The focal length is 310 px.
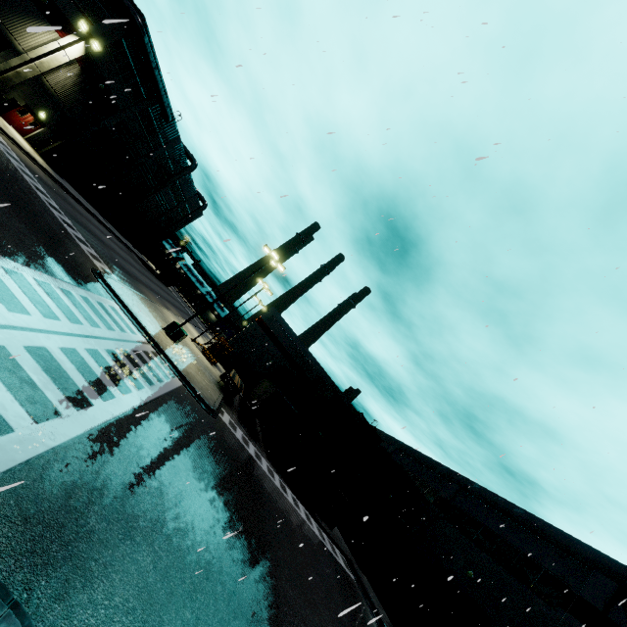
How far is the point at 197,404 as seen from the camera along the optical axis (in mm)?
17281

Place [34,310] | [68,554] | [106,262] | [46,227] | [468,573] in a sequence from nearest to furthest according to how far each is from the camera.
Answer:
[68,554]
[34,310]
[46,227]
[468,573]
[106,262]

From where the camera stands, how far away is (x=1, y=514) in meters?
4.04

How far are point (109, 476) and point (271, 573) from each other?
6807 mm

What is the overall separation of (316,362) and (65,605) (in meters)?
42.7

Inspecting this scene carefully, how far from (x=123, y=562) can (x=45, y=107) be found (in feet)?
129

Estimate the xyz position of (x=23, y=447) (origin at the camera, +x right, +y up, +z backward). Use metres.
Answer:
(-4.70, -2.16, -5.07)

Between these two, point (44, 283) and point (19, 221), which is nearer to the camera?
point (44, 283)

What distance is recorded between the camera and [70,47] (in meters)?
26.0

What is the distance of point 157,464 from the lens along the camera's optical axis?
853 cm

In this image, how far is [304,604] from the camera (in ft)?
34.6

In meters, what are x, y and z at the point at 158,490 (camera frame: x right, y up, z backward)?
(-3.80, -4.33, -7.68)

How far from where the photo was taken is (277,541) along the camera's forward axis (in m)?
12.8

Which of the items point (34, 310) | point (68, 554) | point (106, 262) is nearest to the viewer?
point (68, 554)

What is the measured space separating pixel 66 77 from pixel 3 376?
35264 millimetres

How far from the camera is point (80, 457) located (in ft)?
20.0

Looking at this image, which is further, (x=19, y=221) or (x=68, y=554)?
(x=19, y=221)

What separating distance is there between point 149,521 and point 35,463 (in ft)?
8.66

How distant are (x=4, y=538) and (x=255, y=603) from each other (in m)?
6.49

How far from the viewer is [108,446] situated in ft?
23.5

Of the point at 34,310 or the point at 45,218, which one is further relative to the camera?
the point at 45,218

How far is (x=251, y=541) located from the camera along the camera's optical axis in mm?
10445

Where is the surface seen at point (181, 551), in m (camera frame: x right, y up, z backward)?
(-2.85, -5.14, -6.79)
